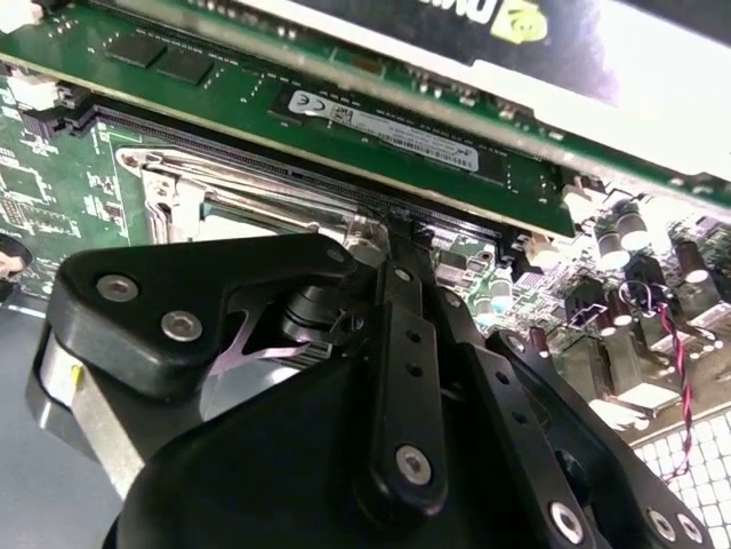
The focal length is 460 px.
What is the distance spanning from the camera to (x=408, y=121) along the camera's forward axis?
116mm

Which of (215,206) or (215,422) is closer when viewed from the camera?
(215,422)

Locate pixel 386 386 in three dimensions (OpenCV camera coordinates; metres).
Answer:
(0.004, 0.018, 0.074)

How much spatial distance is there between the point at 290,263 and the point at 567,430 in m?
0.071

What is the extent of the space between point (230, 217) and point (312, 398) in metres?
0.098

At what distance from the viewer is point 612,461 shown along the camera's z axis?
87 millimetres

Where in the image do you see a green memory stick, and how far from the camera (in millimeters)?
[343, 114], 109 millimeters

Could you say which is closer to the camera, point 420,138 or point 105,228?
point 420,138

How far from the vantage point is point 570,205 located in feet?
0.375

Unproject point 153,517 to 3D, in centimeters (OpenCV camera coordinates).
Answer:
(-2.3, 2.7, 4.9)

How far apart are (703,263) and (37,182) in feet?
0.753

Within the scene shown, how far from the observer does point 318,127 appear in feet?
0.342

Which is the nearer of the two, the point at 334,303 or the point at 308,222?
the point at 334,303

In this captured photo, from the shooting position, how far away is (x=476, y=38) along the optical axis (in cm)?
4.2

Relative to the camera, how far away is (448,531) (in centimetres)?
6.3

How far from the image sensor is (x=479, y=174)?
4.33 inches

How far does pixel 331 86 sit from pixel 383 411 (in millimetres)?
85

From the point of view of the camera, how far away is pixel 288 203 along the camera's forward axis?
154 mm
